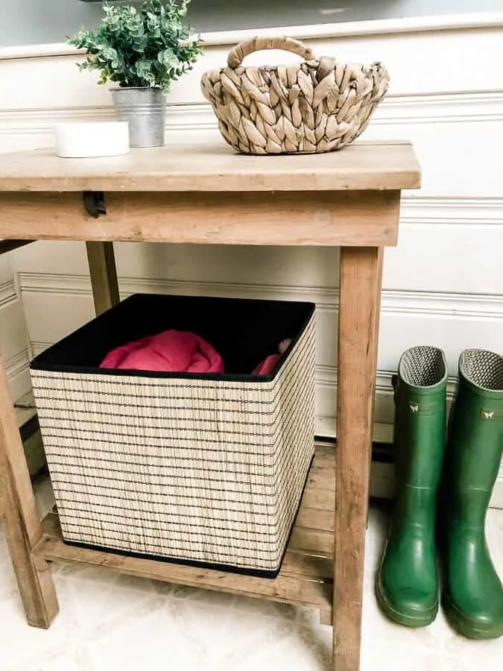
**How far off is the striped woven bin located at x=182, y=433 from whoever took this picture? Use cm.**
115

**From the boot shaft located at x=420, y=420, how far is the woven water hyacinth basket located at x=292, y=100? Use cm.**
50

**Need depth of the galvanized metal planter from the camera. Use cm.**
129

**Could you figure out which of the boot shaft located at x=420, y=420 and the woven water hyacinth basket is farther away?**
boot shaft

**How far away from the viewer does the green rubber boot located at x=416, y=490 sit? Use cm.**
130

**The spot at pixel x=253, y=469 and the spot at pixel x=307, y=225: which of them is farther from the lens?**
spot at pixel x=253, y=469

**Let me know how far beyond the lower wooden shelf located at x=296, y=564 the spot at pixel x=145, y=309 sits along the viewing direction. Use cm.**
19

